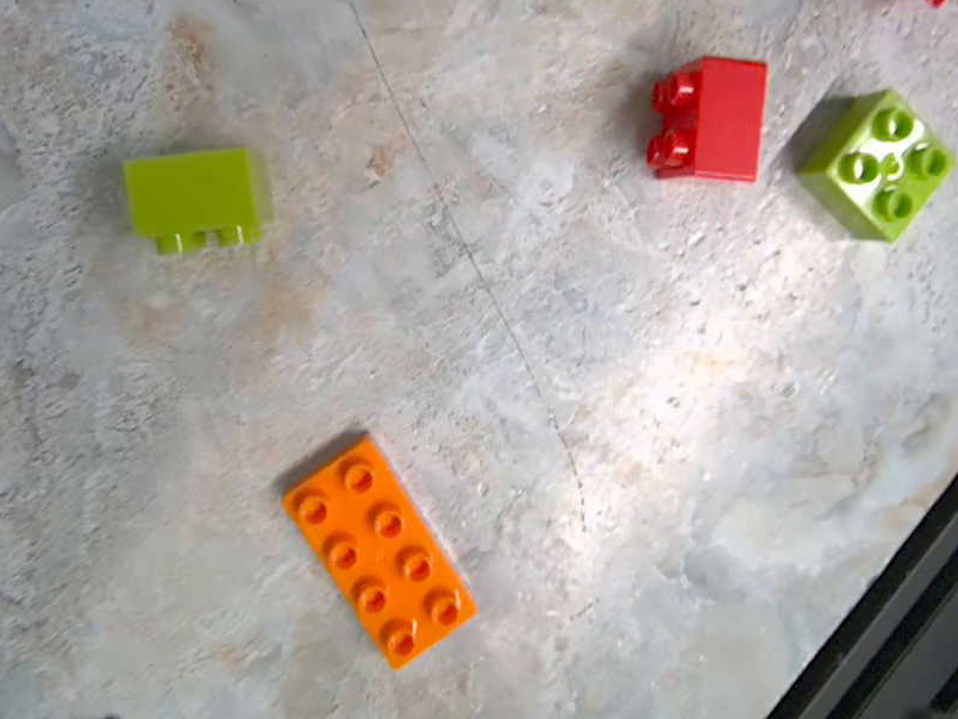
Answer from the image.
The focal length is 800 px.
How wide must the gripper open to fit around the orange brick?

3.3 cm.

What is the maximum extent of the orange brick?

6.6 cm.

